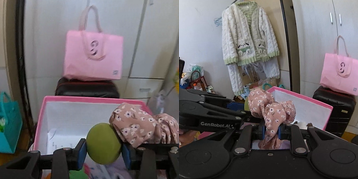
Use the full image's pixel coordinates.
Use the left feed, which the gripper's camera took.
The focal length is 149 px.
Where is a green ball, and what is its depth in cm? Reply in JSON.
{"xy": [103, 143], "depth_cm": 12.4}
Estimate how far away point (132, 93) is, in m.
1.159
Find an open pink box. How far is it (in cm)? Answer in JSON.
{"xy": [81, 99], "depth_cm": 28.2}
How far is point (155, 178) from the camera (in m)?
0.066
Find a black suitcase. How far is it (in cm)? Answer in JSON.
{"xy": [87, 89], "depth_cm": 78.9}
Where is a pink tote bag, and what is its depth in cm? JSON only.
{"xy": [92, 56], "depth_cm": 76.0}
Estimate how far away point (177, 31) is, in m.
0.906
